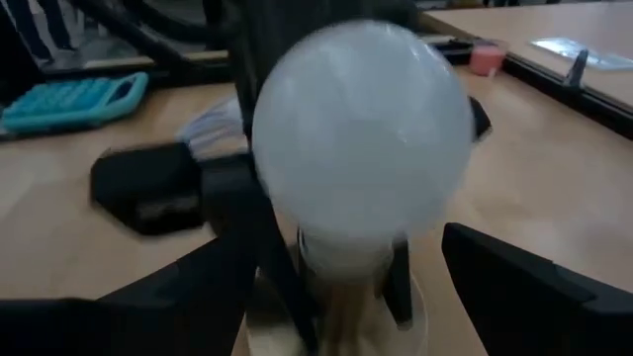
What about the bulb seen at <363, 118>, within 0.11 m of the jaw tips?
Yep

